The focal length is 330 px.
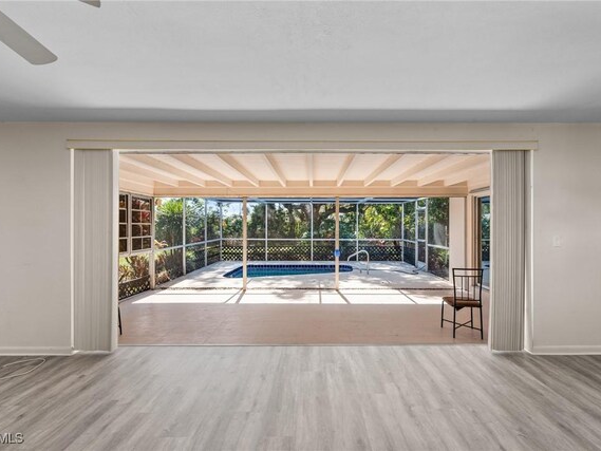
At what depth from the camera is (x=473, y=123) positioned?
12.1 feet

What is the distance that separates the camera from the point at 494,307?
3.73 meters

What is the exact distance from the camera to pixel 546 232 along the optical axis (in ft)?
12.1

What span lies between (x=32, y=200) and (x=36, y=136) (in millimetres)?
687

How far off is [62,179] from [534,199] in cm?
511

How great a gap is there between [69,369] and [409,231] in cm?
1020

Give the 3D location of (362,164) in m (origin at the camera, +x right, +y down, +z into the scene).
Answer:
(0.97, -0.96, 5.27)

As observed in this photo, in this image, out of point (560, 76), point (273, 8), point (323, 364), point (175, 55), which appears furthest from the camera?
point (323, 364)

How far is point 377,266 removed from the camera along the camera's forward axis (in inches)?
425

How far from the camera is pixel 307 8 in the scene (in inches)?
66.9

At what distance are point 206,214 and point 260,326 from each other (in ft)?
22.5

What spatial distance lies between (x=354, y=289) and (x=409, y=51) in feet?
18.5

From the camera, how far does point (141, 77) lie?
2.47 m

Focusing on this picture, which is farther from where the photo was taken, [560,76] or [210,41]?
[560,76]

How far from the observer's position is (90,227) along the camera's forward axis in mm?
3554

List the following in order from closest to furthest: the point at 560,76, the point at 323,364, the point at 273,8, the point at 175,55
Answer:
the point at 273,8 < the point at 175,55 < the point at 560,76 < the point at 323,364

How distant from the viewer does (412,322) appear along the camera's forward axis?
15.6ft

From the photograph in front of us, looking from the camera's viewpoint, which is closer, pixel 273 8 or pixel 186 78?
pixel 273 8

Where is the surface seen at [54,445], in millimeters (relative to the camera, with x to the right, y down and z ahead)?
(-1568, 1398, 2057)

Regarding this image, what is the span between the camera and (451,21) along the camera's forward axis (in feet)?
6.01

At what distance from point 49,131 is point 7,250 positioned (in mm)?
1362

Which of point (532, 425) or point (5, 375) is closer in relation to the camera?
point (532, 425)

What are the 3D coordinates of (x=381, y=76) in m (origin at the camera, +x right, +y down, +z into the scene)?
(0.60, -1.10, 2.49)
